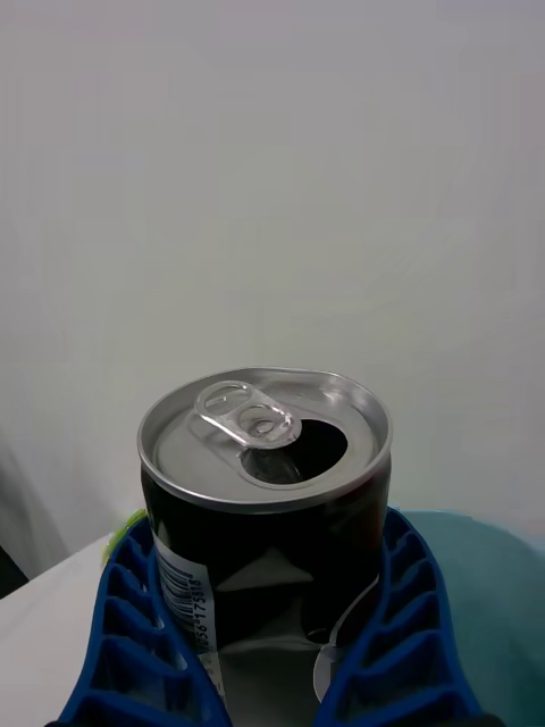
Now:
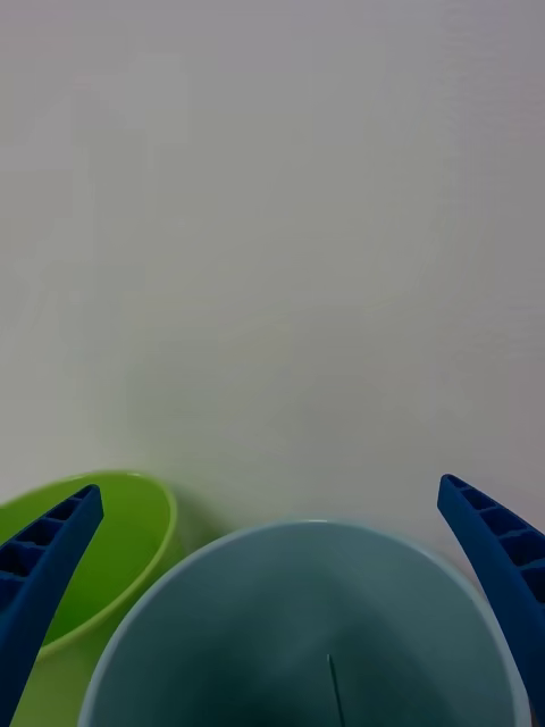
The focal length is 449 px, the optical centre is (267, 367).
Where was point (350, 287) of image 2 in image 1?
[446, 322]
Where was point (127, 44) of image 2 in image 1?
[265, 147]
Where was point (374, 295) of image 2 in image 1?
[467, 327]
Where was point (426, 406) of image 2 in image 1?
[517, 418]
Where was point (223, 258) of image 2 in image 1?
[340, 301]
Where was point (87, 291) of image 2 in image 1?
[227, 328]
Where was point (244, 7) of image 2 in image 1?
[356, 117]
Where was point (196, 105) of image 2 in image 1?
[319, 187]
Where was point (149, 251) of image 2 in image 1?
[279, 297]
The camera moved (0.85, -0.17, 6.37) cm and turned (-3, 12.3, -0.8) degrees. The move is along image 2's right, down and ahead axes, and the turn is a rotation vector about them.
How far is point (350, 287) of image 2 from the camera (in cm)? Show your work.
In image 1: (446, 322)
Lens distortion: small
Corrected for the turn = (446, 322) rotated by (3, -12.3, 0.8) degrees = (343, 303)
Shift in y = 303 - 287 = 16 px
Pixels from centre = 303 - 367 = -64 px
Depth = (focal length × move down - pixels from centre × move ahead) / shift = (449 × (-0.17) - (-64) × 6.37) / 16 = (-76.33 - (-407.68)) / 16 = 331.35 / 16 = 20.7 cm
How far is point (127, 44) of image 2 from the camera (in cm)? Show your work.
In image 1: (265, 147)
Lens distortion: too large to triangulate
Depth by eye ≈ 22.5 cm
